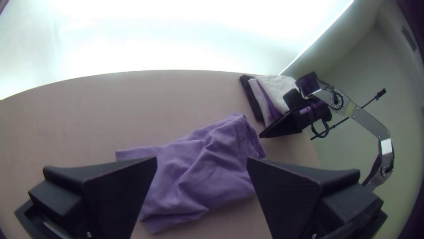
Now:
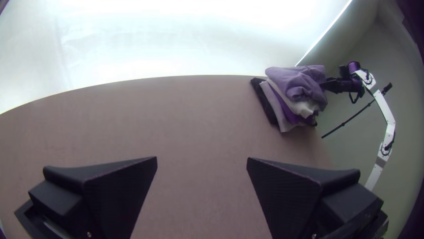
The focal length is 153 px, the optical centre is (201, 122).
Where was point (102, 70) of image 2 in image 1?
[96, 61]
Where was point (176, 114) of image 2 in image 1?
[163, 106]
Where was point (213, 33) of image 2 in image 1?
[205, 30]
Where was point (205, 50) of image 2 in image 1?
[197, 46]
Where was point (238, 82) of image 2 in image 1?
[228, 78]
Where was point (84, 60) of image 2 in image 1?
[80, 51]
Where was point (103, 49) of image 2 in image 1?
[98, 41]
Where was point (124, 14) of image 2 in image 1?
[120, 9]
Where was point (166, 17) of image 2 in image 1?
[160, 12]
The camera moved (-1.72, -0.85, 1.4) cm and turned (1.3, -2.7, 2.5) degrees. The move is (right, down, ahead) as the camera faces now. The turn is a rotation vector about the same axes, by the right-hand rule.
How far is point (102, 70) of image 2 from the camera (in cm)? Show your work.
Match in image 1: (96, 61)
Lens distortion: too large to triangulate
Depth ≈ 38.6 cm
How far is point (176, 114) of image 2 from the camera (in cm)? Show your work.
Match in image 1: (163, 106)
Lens distortion: small
With the camera's turn undone = (163, 106) rotated by (-1.3, 2.7, -2.5) degrees = (170, 111)
Disparity in x = 170 - 176 = -6 px, too small to triangulate
Depth ≈ 33.7 cm
